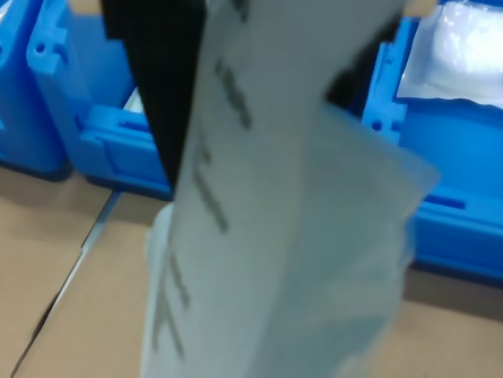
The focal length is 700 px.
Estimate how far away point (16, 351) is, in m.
0.350
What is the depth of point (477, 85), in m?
0.417
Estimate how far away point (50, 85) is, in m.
0.330
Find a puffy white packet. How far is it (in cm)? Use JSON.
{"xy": [469, 46], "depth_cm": 41.7}
